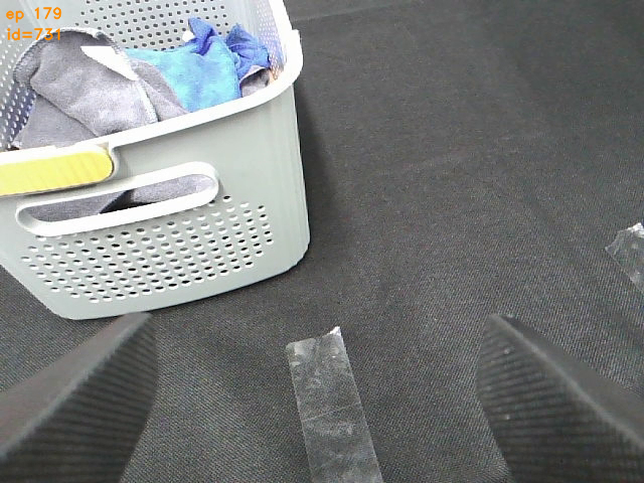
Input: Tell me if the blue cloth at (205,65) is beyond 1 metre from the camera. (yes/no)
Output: No.
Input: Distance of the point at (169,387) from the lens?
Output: I'd estimate 0.370 metres.
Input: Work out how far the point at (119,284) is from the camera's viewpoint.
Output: That's 0.370 metres.
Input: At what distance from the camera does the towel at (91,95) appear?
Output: The towel at (91,95) sits about 0.414 metres away.
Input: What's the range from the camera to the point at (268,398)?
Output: 0.359 metres or so.
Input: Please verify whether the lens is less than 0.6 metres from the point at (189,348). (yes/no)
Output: Yes.
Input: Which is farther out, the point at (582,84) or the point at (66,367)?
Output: It's the point at (582,84).
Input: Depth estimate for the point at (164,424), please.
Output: Approximately 0.353 metres.
